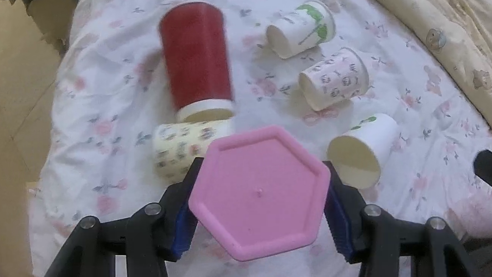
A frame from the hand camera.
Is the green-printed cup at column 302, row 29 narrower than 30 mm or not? no
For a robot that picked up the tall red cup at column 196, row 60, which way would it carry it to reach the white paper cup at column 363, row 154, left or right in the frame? right
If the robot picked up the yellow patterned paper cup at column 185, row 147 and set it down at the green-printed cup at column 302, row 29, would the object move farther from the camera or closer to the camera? farther
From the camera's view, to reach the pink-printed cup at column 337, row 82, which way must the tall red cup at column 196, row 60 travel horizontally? right
